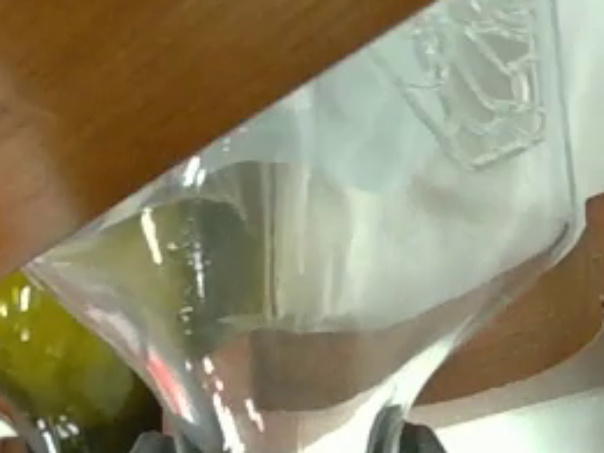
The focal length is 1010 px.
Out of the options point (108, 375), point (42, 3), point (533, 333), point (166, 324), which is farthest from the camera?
point (108, 375)

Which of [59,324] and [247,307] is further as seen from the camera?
[59,324]

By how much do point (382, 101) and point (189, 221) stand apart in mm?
30

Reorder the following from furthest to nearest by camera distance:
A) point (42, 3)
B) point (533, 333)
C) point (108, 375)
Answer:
point (108, 375)
point (533, 333)
point (42, 3)

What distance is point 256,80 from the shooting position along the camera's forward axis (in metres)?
0.06

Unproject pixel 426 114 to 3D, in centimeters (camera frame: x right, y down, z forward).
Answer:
(1.6, -1.4, 13.0)

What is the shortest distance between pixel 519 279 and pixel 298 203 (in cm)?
3.3

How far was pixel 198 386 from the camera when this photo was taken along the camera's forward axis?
117mm

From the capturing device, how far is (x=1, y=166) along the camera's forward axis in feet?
0.21

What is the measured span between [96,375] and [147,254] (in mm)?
98

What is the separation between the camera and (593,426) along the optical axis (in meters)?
0.17

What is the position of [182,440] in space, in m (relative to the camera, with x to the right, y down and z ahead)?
(-0.015, 0.026, 0.122)

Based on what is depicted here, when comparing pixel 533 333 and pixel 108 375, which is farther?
pixel 108 375

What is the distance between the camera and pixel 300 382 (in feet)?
0.38

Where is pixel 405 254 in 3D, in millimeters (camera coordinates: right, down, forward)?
(13, 4, 124)

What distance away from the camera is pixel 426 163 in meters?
0.13

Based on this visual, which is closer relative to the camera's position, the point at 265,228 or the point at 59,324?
the point at 265,228

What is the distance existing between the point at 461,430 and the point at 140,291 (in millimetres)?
95

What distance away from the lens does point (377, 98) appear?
128 mm

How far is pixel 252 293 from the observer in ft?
0.38

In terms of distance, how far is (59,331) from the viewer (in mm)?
207

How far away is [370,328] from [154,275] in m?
0.03

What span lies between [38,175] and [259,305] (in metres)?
0.05
